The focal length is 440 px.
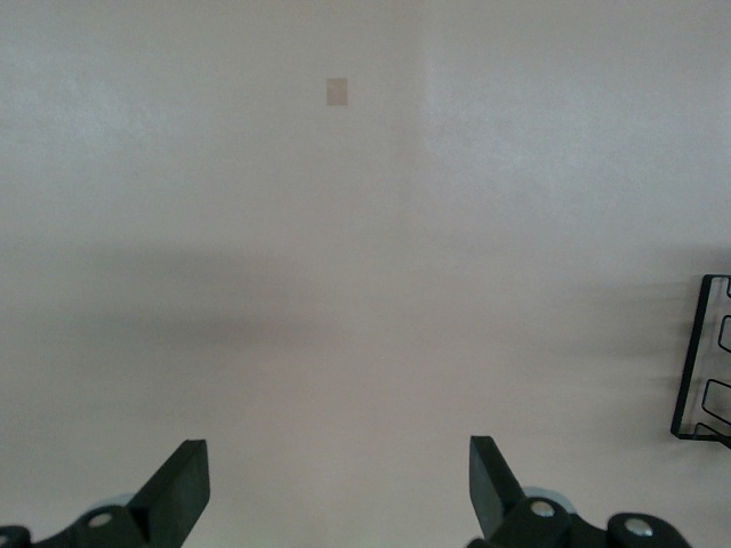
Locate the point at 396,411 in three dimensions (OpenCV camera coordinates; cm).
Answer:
(3.7, 17.6, 58.8)

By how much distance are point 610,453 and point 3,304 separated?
81.9 centimetres

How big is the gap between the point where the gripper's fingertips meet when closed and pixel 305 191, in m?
0.405

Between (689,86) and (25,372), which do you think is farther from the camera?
(25,372)

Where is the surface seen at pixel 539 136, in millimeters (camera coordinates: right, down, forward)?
(202, -169, 522)

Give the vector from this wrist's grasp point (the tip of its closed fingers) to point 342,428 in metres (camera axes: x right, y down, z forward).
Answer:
(-0.026, 0.138, 0.426)

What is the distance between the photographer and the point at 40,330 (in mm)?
554

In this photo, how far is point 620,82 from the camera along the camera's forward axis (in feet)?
1.679

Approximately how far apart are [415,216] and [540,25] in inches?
10.08

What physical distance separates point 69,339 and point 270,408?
269 mm

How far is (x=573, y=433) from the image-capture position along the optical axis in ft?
1.973

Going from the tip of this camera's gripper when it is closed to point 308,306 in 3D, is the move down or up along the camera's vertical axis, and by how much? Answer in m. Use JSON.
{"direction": "up", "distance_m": 0.028}

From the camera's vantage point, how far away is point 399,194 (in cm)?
53.1

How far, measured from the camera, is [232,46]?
0.494 meters

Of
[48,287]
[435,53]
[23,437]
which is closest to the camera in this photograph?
[435,53]

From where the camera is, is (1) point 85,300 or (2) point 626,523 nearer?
(2) point 626,523

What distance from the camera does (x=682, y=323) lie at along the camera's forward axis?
573mm

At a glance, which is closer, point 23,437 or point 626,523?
point 626,523

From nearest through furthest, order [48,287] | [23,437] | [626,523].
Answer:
[626,523]
[48,287]
[23,437]

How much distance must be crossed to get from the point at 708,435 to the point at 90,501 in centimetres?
84.7

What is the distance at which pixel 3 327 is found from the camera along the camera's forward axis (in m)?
0.552

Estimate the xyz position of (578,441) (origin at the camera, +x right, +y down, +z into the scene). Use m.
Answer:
(0.288, 0.223, 0.604)

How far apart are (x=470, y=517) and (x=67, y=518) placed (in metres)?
0.559

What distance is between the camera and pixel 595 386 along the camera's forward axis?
588mm

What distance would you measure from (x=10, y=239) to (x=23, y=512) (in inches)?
14.83

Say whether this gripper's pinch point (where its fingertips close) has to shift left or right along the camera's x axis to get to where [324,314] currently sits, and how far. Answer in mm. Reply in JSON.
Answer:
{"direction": "left", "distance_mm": 45}

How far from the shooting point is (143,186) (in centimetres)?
52.2
